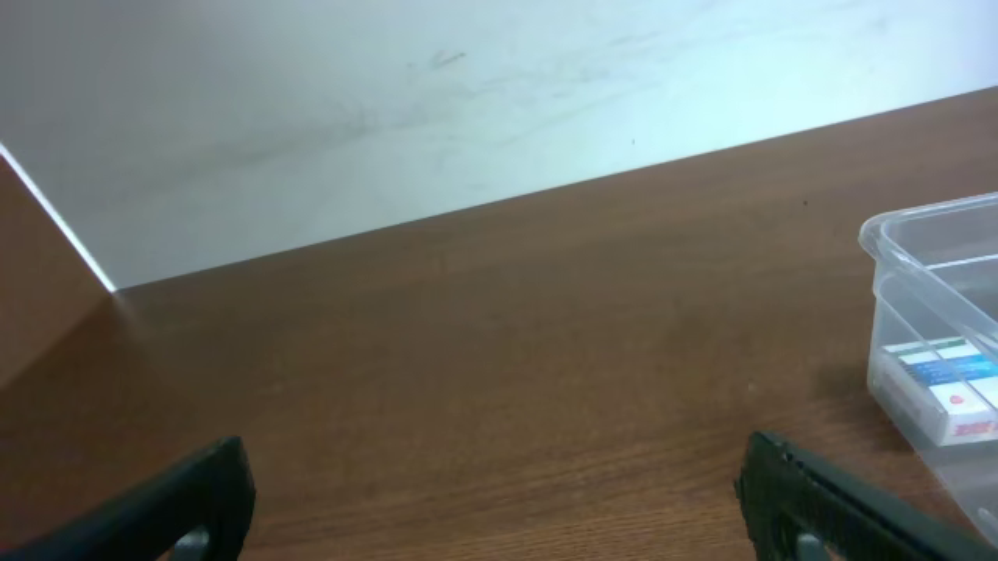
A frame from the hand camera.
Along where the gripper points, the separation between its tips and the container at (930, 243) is 6 inches.
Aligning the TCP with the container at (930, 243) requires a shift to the right.
